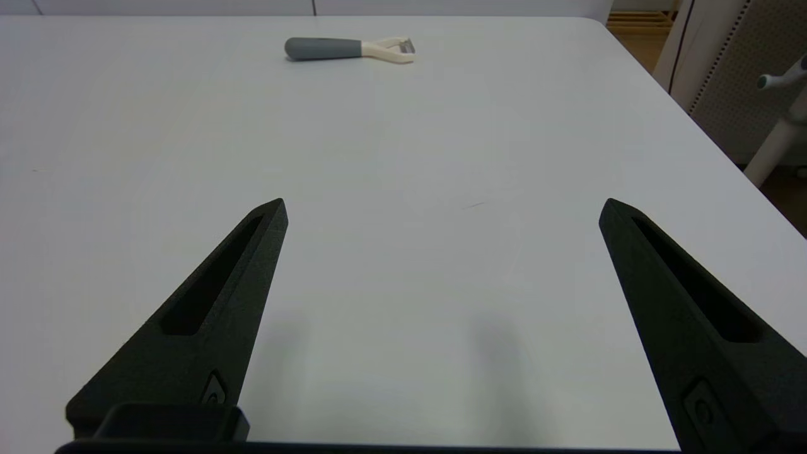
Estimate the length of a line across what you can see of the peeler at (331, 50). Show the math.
Physical size: about 14.9 cm
Edges: (285, 50), (414, 50)
Apparent size = 414 - 285 = 129 px
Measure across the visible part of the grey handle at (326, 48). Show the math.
Physical size: about 8.5 cm
Edges: (285, 48), (360, 48)
Apparent size = 360 - 285 = 75 px
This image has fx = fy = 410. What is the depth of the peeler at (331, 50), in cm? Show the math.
Depth = focal length * physical size / apparent size = 410 * 14.9 / 129 = 47.4 cm
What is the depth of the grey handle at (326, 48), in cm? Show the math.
Depth = focal length * physical size / apparent size = 410 * 8.5 / 75 = 46.5 cm
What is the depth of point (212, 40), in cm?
52.7
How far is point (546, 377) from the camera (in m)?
0.193
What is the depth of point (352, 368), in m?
0.198
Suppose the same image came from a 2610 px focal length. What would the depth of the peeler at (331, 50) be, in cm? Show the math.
Depth = focal length * physical size / apparent size = 2610 * 14.9 / 129 = 301.5 cm
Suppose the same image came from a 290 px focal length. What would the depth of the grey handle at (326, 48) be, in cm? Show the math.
Depth = focal length * physical size / apparent size = 290 * 8.5 / 75 = 32.9 cm
